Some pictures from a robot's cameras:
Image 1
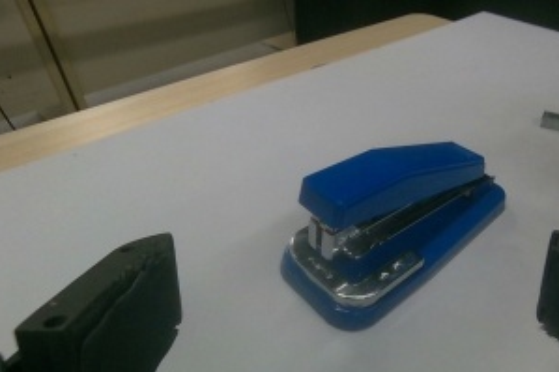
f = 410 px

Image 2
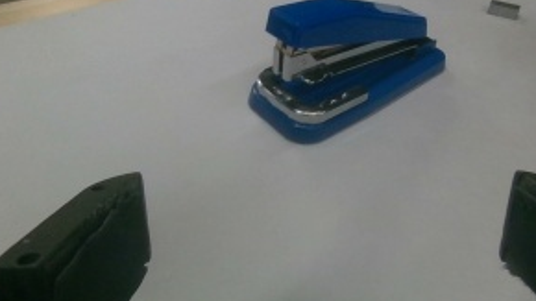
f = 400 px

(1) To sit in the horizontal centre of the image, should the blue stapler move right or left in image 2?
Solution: left
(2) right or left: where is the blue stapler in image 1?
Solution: right
